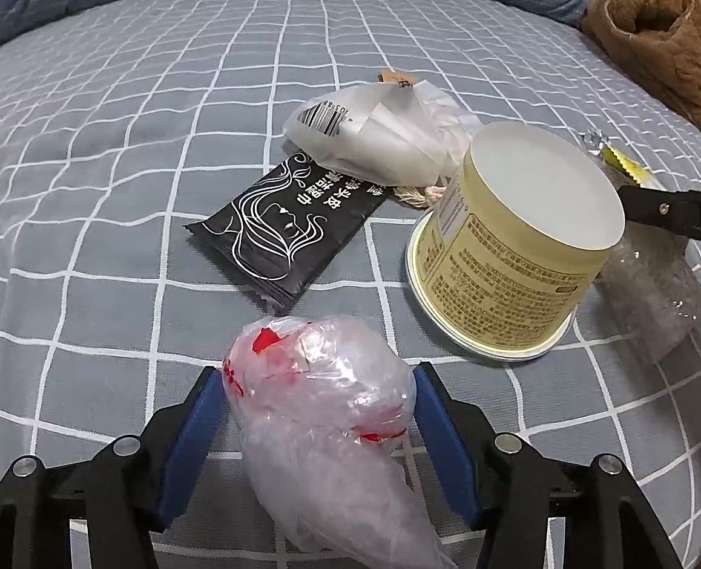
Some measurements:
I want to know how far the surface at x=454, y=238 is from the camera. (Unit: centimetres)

Looks like 12.8 centimetres.

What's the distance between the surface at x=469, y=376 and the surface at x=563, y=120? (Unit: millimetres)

Best guess: 270 millimetres.

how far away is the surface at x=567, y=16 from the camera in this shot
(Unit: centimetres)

58.7 centimetres from the camera.

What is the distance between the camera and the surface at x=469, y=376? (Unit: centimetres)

14.3 centimetres or so.

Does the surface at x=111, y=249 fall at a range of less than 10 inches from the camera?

Yes

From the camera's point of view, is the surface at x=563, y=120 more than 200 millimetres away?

Yes

